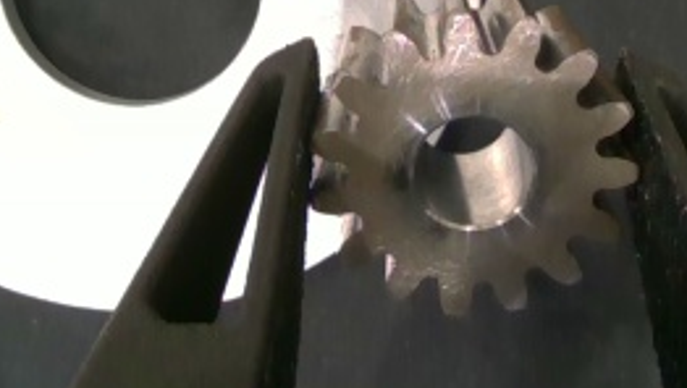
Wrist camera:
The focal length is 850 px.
<question>Please tell me the depth of pixel (538, 30) as seen from the camera.</question>
<answer>0.102m</answer>
<question>Who's closer to the camera, pixel (336, 292) or pixel (176, 355)?</question>
<answer>pixel (176, 355)</answer>
<question>Quick one: depth of pixel (468, 197)?</question>
<answer>0.117m</answer>
<question>In this photo, does pixel (551, 252) lie less than 0.2m from the point the shot was taken from? (Y/N)</question>
<answer>Y</answer>
<question>Depth of pixel (601, 376) from the viewer?</question>
<answer>0.208m</answer>
<question>How far is pixel (14, 24) from where the picture was taken?</question>
<answer>0.172m</answer>
<question>What distance separates pixel (601, 376) from pixel (176, 355)?</question>
<answer>0.156m</answer>
